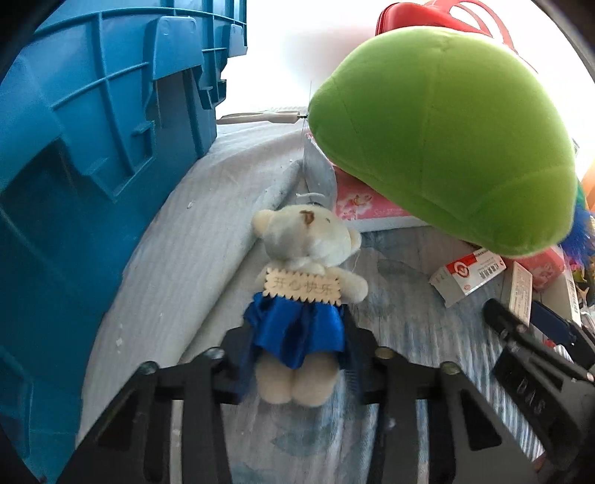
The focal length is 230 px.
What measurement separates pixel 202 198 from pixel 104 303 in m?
0.129

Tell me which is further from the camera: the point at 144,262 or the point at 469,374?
the point at 144,262

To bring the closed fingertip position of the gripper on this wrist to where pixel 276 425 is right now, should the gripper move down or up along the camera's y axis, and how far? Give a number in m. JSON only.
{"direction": "down", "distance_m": 0.055}

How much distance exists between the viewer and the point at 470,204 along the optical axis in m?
0.061

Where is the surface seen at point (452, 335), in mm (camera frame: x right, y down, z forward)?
(105, 56, 121)

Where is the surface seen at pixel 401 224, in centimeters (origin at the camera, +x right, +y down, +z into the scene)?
(8.6, -2.3, 17.2)

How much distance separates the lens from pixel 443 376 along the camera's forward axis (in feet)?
0.182

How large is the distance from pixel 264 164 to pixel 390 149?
17.6 centimetres

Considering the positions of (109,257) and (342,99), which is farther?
(109,257)

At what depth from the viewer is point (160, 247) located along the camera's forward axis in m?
0.163

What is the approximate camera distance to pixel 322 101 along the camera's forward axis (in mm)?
87

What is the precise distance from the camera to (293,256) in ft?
0.358

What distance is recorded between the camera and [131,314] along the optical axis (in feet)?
0.411

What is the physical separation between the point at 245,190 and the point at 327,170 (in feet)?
0.289

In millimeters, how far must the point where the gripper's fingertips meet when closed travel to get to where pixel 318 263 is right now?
36

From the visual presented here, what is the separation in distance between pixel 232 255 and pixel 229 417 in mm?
103

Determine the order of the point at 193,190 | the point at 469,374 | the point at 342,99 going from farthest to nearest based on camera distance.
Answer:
the point at 193,190 → the point at 469,374 → the point at 342,99

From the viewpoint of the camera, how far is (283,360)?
0.080 m

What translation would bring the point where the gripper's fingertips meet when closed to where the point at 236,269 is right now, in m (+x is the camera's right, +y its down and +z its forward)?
(-0.039, -0.023, 0.016)

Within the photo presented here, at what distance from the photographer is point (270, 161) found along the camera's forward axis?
0.751ft

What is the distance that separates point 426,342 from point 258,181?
19.2cm

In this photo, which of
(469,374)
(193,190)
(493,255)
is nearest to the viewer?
(469,374)

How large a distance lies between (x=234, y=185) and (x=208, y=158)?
0.083 meters

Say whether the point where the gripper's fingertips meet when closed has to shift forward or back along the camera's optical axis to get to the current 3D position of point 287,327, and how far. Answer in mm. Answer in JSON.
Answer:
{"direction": "back", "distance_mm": 40}

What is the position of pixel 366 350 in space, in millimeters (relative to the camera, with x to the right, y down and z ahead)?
(26, 36, 76)

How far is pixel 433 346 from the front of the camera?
4.65 inches

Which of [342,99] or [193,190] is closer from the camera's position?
[342,99]
